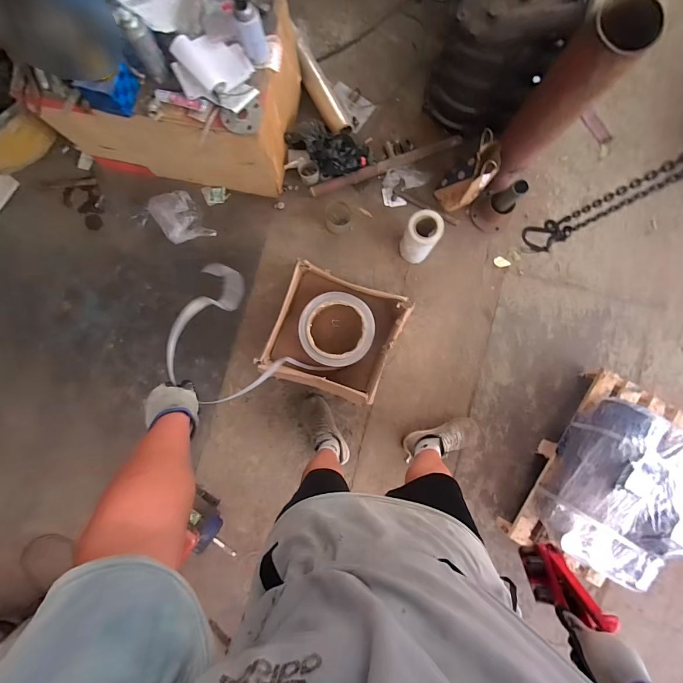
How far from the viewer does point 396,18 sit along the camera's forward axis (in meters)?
1.556

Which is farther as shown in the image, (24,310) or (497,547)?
(497,547)

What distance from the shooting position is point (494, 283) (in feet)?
4.860

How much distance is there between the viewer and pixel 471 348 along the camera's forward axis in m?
1.475

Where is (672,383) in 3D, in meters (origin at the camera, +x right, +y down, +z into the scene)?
(1.471, 0.189, 1.531)

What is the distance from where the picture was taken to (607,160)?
158.5cm

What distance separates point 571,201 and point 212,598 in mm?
2332

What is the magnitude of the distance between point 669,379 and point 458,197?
124.9cm

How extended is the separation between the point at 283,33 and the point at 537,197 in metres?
1.182

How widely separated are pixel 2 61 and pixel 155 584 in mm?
1835

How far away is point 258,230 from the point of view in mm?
1445

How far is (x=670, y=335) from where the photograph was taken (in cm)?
154.5

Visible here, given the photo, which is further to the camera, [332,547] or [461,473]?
[461,473]

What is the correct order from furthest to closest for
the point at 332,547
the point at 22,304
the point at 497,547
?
the point at 497,547
the point at 22,304
the point at 332,547

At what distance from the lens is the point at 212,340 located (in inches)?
56.52

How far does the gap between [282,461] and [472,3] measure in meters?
1.734

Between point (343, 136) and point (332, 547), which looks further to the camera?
point (343, 136)

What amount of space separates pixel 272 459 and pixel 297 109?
1444 mm

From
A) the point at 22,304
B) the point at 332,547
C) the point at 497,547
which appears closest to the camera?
the point at 332,547

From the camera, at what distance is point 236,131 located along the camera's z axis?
1.021 m

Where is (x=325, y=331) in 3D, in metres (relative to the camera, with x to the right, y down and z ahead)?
(-0.066, -0.040, 1.420)

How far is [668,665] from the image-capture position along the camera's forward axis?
4.862 ft

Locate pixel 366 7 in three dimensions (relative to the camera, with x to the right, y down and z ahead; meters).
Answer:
(0.113, -1.483, 1.529)
